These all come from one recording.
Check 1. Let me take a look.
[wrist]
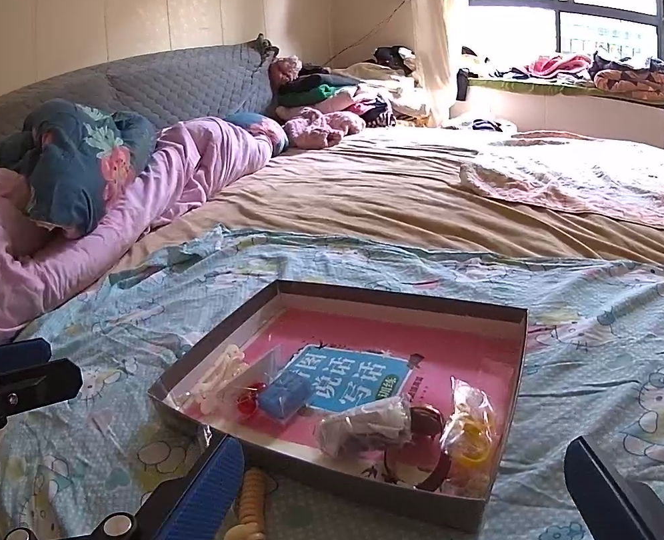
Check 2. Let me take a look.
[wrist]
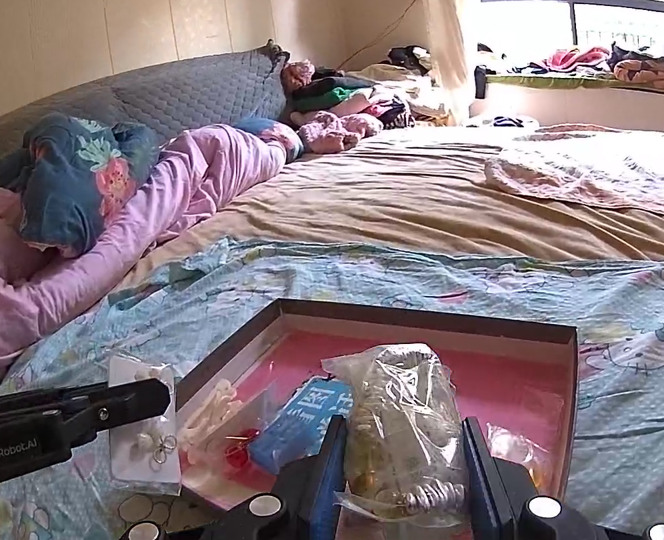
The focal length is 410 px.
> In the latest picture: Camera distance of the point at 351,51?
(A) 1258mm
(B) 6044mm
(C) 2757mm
(C)
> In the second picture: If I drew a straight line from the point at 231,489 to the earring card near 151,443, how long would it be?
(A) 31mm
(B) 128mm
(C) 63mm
(B)
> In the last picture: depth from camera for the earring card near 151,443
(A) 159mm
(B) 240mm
(A)
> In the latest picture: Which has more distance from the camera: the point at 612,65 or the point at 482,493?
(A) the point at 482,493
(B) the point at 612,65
(B)
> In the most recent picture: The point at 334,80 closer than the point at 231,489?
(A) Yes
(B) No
(B)
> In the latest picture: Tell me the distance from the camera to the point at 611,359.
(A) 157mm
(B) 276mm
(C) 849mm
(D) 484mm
(B)
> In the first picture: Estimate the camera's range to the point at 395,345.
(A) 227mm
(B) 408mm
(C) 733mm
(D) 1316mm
(B)
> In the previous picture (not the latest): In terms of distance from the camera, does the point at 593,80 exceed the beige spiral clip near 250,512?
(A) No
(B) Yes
(B)
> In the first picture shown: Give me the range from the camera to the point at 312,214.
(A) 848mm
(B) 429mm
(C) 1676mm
(A)
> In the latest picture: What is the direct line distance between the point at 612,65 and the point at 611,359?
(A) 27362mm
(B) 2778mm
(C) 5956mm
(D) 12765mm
(B)
